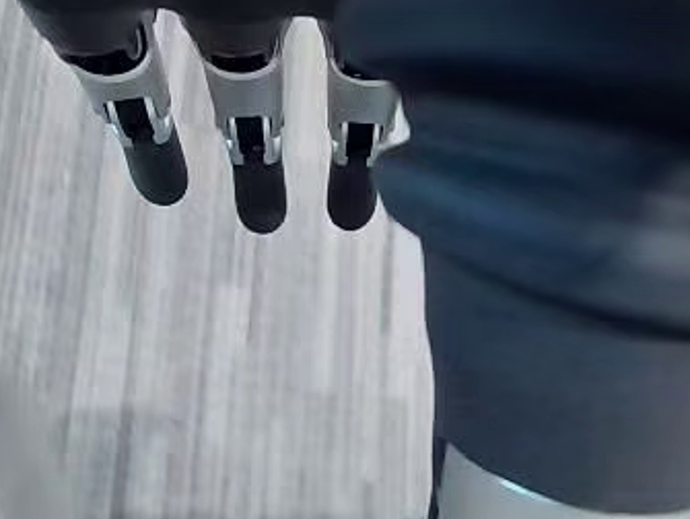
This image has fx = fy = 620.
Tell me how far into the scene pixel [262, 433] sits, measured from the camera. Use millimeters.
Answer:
Approximately 615 millimeters
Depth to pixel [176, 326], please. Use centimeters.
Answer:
Approximately 60.2 centimeters
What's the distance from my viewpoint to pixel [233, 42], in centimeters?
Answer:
Approximately 11.4 centimeters
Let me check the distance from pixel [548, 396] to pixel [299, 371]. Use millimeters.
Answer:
Approximately 601 millimeters
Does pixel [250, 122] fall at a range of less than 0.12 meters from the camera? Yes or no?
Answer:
No
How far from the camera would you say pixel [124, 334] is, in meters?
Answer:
Approximately 0.580 meters
